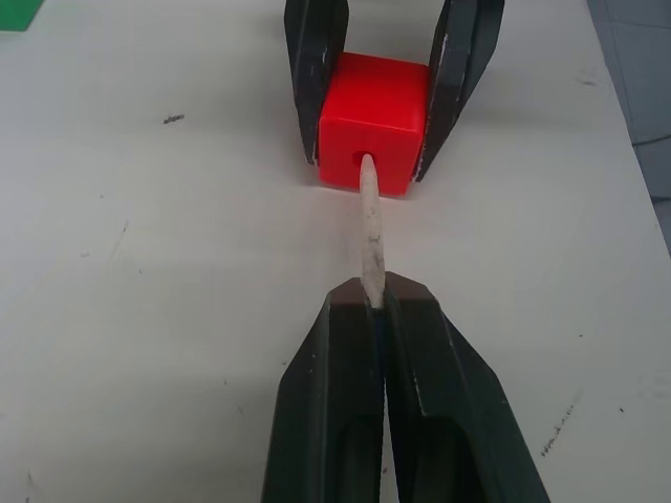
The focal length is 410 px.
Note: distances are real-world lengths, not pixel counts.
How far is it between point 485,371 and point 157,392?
0.09m

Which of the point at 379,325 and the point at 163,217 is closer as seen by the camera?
the point at 379,325

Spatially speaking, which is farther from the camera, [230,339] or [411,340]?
[230,339]

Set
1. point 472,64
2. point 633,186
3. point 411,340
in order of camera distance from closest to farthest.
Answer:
1. point 411,340
2. point 472,64
3. point 633,186

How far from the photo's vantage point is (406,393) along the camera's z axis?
6.2cm

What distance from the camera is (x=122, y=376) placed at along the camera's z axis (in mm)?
112

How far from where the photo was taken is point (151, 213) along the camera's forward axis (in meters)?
0.14

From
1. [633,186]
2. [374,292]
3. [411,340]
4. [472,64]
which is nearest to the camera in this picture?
[411,340]

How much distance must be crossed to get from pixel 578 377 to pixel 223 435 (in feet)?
0.33

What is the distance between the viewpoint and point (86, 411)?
0.11 metres

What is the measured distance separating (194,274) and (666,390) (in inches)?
5.56

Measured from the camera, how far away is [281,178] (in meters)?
0.14

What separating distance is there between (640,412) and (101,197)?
0.582ft

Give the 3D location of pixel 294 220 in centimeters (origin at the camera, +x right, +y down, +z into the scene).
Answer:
(-1.4, -1.0, 13.6)

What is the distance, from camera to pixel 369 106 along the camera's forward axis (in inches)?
4.62

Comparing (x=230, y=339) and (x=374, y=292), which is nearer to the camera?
(x=374, y=292)

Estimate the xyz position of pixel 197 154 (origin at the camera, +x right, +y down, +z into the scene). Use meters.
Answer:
(-0.050, -0.035, 0.148)

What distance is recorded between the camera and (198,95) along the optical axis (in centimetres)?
15.8

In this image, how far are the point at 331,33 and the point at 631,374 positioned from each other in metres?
0.13

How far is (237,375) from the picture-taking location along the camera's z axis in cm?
11.3

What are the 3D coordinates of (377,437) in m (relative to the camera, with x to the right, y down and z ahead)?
(0.006, 0.027, 0.061)

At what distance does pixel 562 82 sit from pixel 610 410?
0.13 meters

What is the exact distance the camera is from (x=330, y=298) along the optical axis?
0.08 metres
